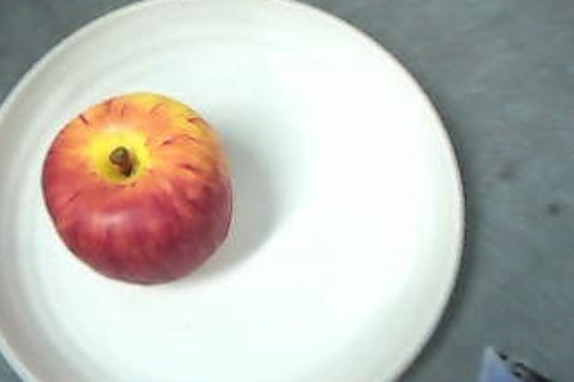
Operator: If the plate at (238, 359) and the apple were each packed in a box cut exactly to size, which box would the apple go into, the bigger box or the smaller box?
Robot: the smaller box
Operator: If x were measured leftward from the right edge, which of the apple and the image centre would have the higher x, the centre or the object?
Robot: the object
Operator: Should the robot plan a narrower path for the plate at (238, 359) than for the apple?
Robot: no
